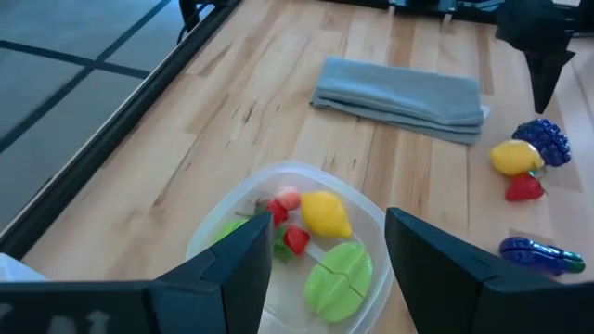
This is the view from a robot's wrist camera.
(1) Teleop check — nudging the hand 0.3 m forward, would it still be short of the tupperware located at 290,289? Return a boolean.
Solution: false
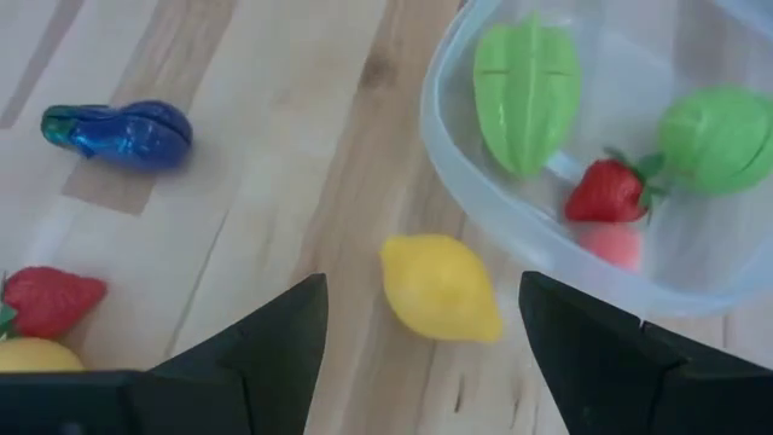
(2) Teleop check — nudging the hand 0.09 m forward, would it still be short of the small yellow lemon? Return a boolean.
Solution: false
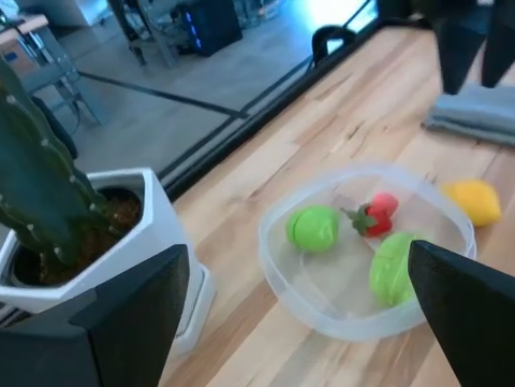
(3) Teleop check — nudging the hand 0.33 m forward, would it still be short of the red strawberry? Return a boolean.
Solution: false
